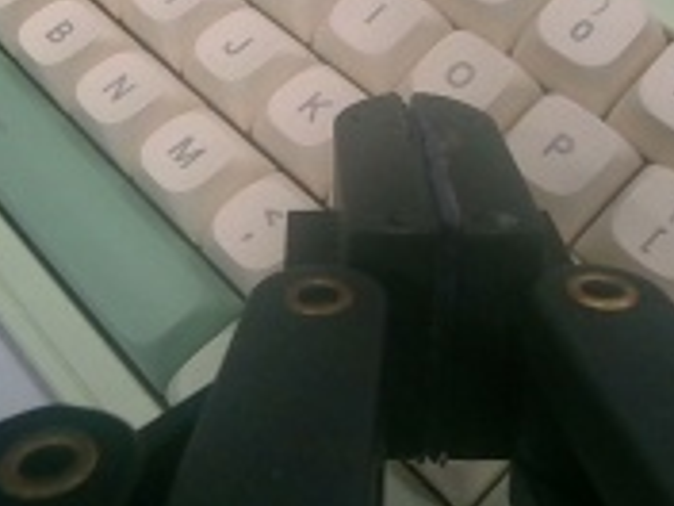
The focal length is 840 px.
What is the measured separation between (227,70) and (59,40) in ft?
0.108

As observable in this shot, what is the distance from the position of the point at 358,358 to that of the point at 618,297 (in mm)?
23

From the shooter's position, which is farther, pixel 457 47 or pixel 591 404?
pixel 457 47

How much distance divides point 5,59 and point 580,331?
0.123 metres

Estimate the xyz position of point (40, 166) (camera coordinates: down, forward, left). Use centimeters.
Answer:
(-1.4, 13.6, 4.8)

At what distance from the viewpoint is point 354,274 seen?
0.250ft

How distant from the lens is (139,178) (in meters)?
0.134

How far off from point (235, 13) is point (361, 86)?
26mm

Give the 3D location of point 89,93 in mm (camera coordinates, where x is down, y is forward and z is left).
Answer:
(-27, 138, 41)

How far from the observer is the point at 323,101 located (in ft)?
0.428

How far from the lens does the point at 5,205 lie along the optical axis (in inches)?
5.37

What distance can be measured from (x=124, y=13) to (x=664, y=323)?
11.5 cm

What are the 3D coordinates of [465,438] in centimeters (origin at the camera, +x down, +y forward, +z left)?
(1.8, 8.2, -1.2)

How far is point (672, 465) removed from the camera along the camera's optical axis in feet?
0.176

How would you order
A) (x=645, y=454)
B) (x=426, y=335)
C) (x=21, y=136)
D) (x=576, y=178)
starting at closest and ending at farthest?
(x=645, y=454)
(x=426, y=335)
(x=576, y=178)
(x=21, y=136)

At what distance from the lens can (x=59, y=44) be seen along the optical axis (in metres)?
0.143

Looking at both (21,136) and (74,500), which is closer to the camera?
(74,500)

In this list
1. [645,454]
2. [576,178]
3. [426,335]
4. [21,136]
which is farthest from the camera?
[21,136]

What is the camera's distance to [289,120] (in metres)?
0.130

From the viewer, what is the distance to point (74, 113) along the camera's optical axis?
0.463ft

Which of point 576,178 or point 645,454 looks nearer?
point 645,454

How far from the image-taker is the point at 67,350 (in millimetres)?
128

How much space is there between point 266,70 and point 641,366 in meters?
0.088
